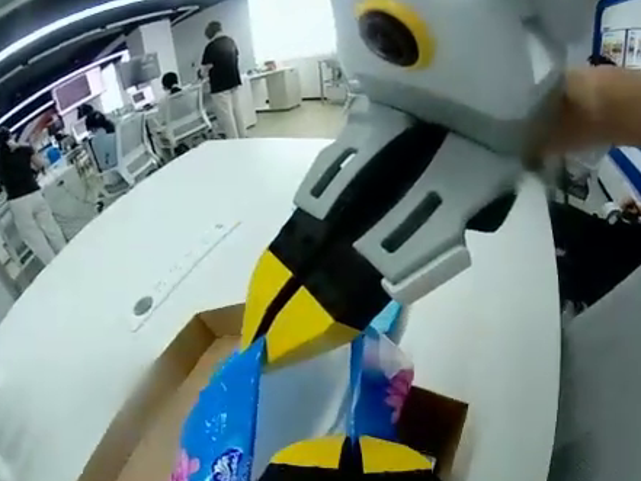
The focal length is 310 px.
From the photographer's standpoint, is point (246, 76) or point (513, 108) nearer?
point (513, 108)

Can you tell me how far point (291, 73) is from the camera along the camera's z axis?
13.800 ft

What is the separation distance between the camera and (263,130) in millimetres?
3751

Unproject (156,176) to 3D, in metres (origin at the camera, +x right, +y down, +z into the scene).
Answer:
(-0.559, -0.237, 0.926)

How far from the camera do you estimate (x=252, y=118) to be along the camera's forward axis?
12.468 feet

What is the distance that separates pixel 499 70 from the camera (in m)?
0.068

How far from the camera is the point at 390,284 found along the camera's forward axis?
10.0 cm

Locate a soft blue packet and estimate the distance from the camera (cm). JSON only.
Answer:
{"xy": [220, 432], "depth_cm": 9.9}

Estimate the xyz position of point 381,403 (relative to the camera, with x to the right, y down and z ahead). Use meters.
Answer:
(0.024, 0.065, 0.109)

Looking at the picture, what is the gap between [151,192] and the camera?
32.24 inches

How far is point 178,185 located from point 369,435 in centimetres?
87.0

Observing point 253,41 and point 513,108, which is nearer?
point 513,108

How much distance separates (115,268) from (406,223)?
0.644 m

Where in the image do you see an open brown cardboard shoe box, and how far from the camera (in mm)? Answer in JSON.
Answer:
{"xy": [135, 425], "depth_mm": 246}

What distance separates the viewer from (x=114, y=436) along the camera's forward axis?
0.223 meters

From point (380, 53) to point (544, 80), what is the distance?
54mm

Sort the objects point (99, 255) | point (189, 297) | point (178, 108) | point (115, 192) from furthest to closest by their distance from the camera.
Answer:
point (178, 108) → point (115, 192) → point (99, 255) → point (189, 297)

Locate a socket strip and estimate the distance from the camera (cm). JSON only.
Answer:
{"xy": [143, 305], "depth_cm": 44.0}

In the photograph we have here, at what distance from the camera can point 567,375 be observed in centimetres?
25.4

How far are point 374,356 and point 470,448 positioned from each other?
0.690ft
